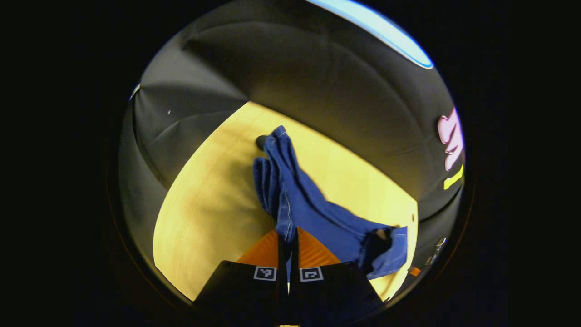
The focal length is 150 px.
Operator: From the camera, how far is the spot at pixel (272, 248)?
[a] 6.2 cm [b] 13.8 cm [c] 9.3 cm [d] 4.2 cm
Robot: c
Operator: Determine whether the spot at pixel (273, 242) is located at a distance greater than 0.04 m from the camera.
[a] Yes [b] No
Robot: a
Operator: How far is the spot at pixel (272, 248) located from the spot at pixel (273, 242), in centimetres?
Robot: 0.9 cm.
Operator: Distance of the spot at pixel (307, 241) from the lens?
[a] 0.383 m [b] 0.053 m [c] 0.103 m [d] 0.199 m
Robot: c
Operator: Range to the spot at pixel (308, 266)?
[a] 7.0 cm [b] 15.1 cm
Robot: a
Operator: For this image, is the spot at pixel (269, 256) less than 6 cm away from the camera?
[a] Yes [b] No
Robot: b
